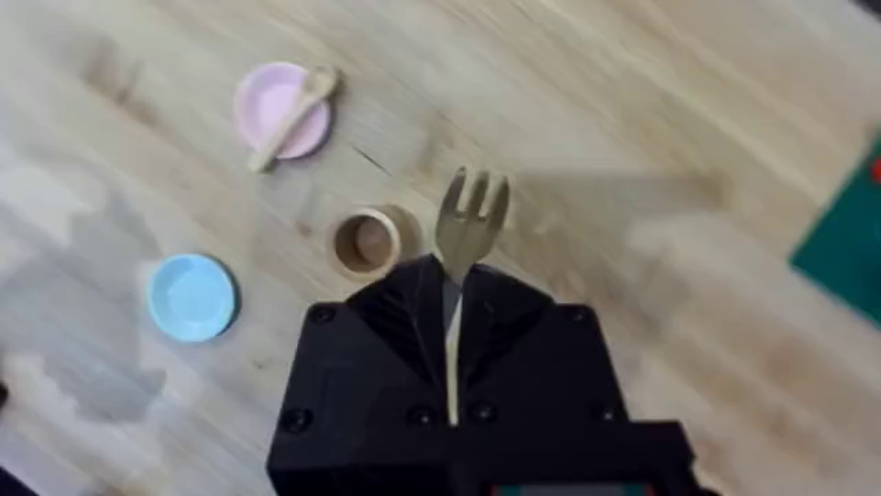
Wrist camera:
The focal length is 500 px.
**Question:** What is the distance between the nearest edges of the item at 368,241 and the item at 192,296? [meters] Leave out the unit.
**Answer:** 0.11

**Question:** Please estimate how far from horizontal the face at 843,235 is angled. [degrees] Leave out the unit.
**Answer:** 1

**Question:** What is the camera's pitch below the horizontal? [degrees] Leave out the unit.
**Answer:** 82

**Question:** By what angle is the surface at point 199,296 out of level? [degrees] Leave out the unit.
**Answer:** 1

